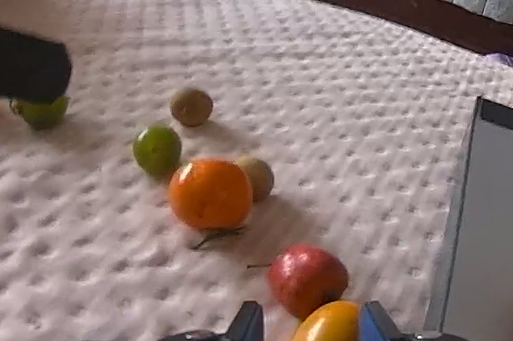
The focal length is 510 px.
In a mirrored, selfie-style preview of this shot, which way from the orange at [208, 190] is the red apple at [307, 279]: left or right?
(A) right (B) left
B
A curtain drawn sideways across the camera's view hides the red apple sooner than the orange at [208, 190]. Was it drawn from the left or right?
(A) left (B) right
B
